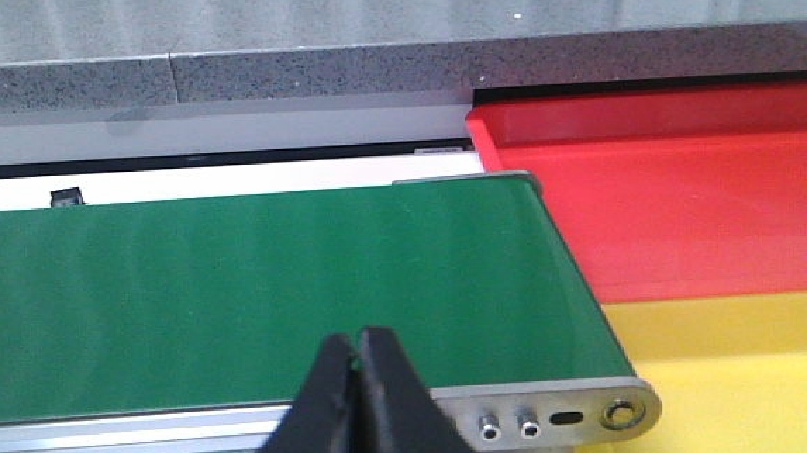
Which side would I find the red tray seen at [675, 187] on relative to my fingers, left or right?
right
How far ahead, along the approach direction, is the red tray from the gripper fingers? Answer in centimetres. Just the number.
35.8
